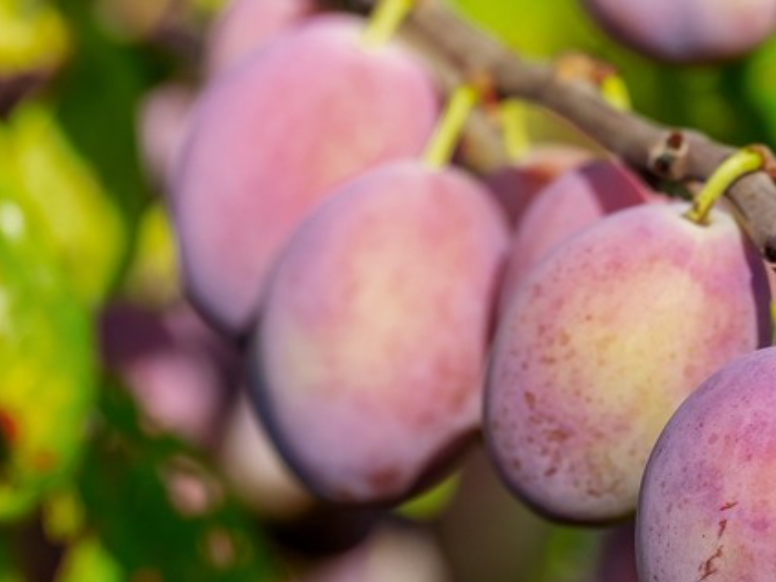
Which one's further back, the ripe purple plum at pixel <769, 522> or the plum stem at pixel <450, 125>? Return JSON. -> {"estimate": "plum stem"}
